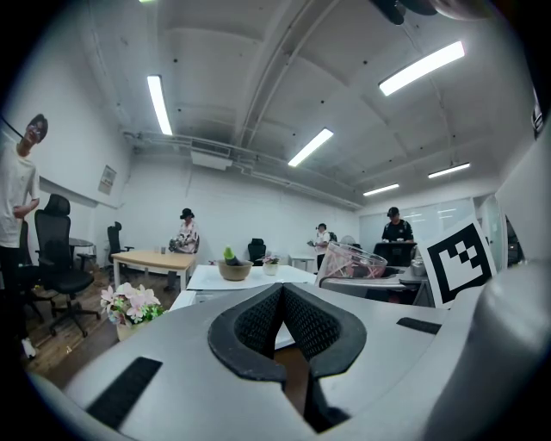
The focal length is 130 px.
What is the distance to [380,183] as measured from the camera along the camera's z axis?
4595 millimetres

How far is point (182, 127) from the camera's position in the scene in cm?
229.7

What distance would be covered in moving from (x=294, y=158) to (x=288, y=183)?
1.022 metres

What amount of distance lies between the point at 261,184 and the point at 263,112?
2.051m

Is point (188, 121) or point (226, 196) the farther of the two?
point (226, 196)

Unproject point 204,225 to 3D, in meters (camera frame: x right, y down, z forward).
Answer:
(-1.910, 0.124, 3.075)

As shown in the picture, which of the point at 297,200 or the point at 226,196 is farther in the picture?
the point at 297,200

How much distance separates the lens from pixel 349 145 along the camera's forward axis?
301.8 cm

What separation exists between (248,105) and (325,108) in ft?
4.983

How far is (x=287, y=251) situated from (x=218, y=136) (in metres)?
3.773

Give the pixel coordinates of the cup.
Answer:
(350, 261)

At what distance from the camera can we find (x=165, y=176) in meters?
2.710

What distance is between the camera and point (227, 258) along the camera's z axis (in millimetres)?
323

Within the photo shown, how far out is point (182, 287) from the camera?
48.77 inches

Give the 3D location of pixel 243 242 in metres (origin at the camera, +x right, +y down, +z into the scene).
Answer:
(-0.974, 0.601, 3.448)

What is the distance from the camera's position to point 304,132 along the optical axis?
278.3cm

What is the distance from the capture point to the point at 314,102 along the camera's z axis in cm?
197.1

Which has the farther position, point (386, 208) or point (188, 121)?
point (386, 208)
